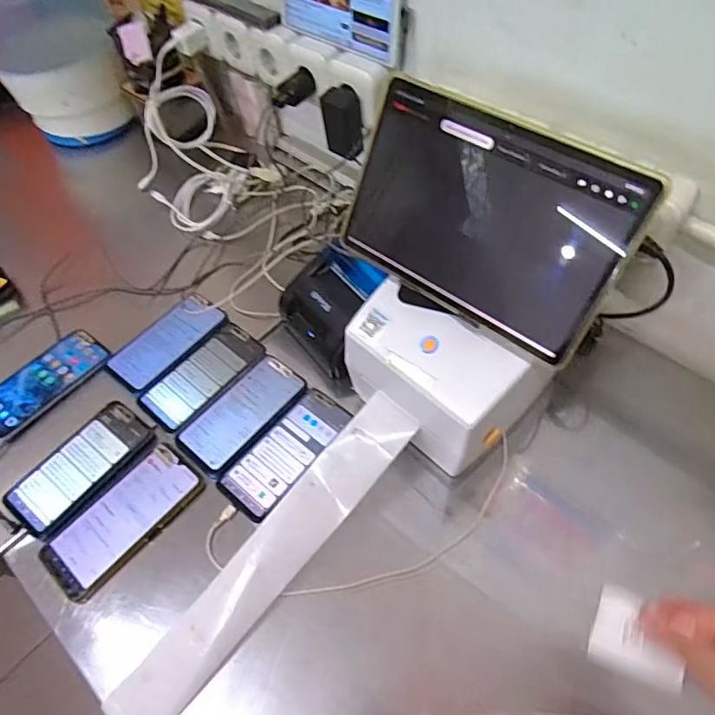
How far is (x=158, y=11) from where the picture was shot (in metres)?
0.88

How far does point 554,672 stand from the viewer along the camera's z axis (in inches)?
26.71

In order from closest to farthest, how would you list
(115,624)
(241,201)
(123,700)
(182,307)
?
(123,700)
(115,624)
(182,307)
(241,201)

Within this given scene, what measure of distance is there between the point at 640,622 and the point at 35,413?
0.67 metres

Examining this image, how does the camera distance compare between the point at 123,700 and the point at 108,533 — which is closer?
the point at 123,700

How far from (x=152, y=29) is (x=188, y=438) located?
0.70 meters

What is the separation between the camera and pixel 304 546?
1.779ft

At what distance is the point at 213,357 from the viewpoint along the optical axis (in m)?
0.70

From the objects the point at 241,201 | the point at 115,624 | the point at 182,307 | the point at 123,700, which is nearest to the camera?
the point at 123,700

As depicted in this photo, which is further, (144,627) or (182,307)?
(182,307)

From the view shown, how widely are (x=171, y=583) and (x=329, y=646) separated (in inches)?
7.10

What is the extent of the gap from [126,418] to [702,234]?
67.1 centimetres

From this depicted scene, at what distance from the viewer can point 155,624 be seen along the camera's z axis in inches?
21.57

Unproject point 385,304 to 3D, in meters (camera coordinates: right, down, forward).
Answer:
(0.029, -0.055, 0.547)

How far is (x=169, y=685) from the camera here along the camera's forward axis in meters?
0.50

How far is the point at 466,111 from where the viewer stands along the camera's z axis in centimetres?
44.9

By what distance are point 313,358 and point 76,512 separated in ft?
1.06

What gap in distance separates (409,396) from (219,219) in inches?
18.33

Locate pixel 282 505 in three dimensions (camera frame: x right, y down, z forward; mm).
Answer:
(-78, 155, 559)

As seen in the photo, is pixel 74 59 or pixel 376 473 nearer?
pixel 376 473

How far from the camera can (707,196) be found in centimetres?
52.8

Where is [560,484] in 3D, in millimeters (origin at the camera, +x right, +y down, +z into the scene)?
(421, 264, 1111)

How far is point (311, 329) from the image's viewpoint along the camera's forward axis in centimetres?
69.3
